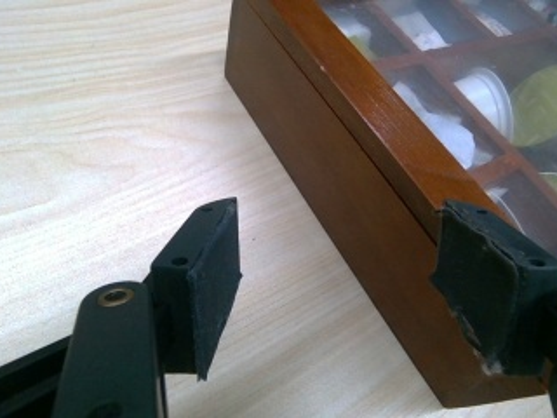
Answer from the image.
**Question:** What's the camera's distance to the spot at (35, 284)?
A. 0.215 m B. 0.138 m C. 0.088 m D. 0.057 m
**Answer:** B

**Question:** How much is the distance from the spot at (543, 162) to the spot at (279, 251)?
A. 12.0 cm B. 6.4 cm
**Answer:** A

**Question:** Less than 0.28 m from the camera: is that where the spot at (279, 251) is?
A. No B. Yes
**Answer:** B

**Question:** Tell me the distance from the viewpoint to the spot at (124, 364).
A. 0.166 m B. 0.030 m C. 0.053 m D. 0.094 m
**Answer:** C

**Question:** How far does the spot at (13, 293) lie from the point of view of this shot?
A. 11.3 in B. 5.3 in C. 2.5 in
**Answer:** B

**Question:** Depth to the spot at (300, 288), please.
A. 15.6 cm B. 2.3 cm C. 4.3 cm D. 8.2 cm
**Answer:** A

